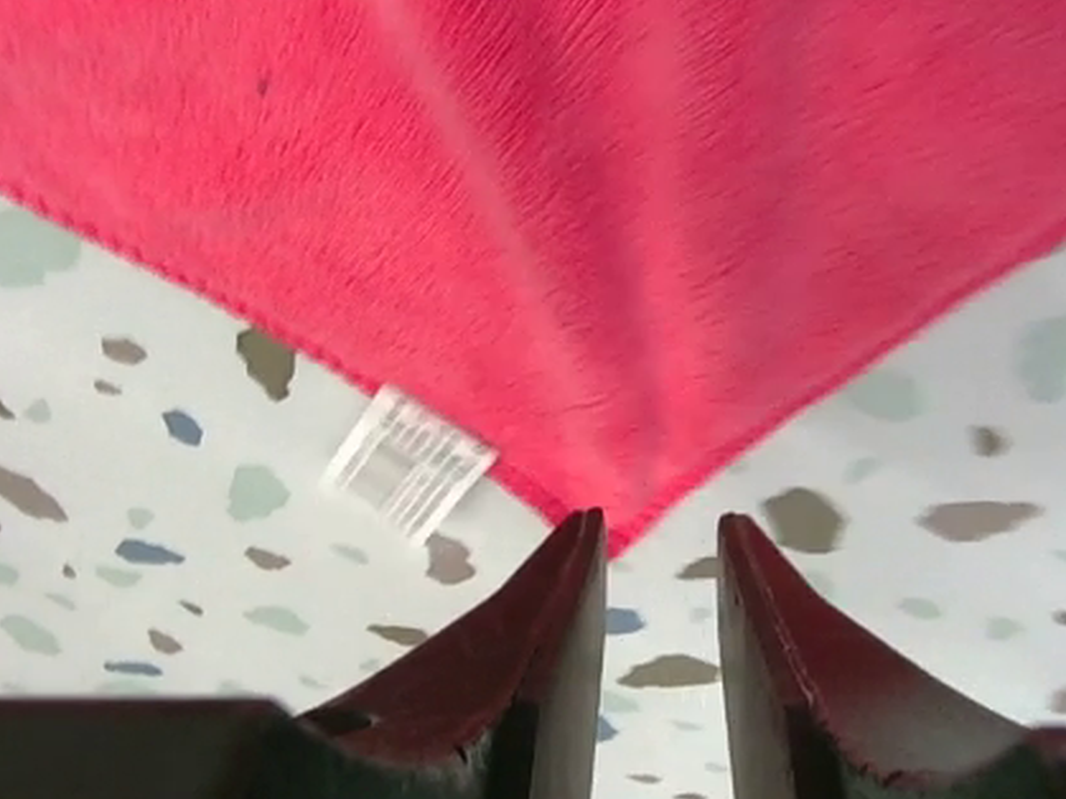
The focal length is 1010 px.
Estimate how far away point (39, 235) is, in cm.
17.0
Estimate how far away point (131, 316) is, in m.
0.182
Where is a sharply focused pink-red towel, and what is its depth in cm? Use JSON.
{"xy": [596, 105], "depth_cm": 14.4}
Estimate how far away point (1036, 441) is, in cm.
18.5
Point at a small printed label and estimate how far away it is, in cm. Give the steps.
Location: (408, 461)
Endpoints: (354, 431), (458, 500)
Span in the image = sqrt((458 - 354)**2 + (500 - 431)**2) = 125 px
Real span ~ 2.6 cm
Distance from the camera = focal length * real span / span in the image = 1010 * 2.6 / 125 = 21.0 cm
